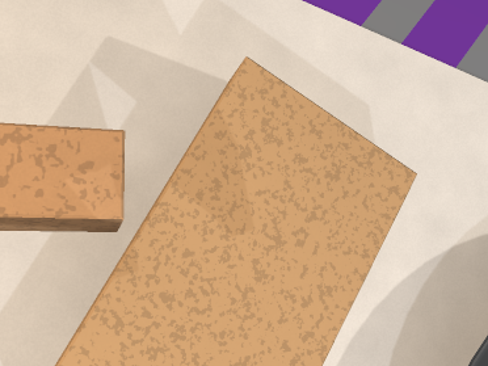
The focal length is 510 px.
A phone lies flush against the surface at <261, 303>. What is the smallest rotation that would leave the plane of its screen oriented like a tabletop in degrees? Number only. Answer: 0
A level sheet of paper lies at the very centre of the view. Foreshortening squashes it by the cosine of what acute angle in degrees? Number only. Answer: 19
